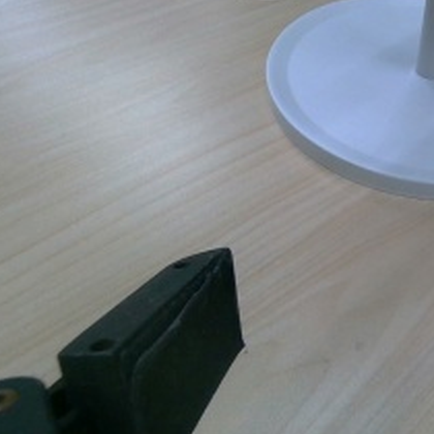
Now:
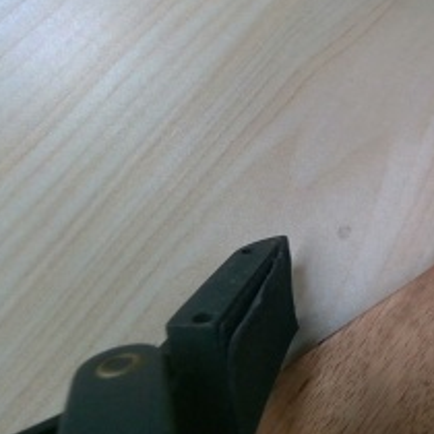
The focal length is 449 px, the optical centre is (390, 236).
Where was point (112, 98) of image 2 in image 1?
[248, 235]
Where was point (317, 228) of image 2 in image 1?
[344, 339]
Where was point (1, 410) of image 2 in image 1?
hidden
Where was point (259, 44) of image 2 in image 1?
[338, 226]
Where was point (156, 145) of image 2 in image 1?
[265, 268]
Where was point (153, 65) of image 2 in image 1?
[276, 222]
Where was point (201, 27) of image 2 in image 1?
[308, 208]
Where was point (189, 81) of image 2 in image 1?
[293, 237]
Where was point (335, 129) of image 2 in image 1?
[370, 285]
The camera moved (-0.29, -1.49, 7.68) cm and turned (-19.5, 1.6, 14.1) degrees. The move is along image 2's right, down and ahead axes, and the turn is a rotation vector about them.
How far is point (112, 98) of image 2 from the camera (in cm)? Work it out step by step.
Match in image 1: (248, 235)
Lens distortion: small
With the camera's turn undone = (248, 235) rotated by (19.5, -1.6, -14.1) degrees = (212, 116)
Disparity in x = 212 - 112 = 100 px
Pixels from centre = 212 - 390 = -178 px
Depth = (focal length · move right - pixels from centre · move ahead) / disparity = (449 · (-0.29) - (-178) · 7.68) / 100 = (-130.21 - (-1367.04)) / 100 = 1236.83 / 100 = 12.4 cm
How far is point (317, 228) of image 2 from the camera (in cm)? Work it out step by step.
Match in image 1: (344, 339)
Lens distortion: small
With the camera's turn undone = (344, 339) rotated by (19.5, -1.6, -14.1) degrees = (340, 195)
Disparity in y = 195 - 228 = -33 px
Pixels from centre = 195 - 236 = -41 px
Depth = (focal length · move down - pixels from centre · move ahead) / disparity = (449 · (-1.49) - (-41) · 7.68) / (-33) = (-669.01 - (-314.88)) / (-33) = -354.13 / (-33) = 10.7 cm
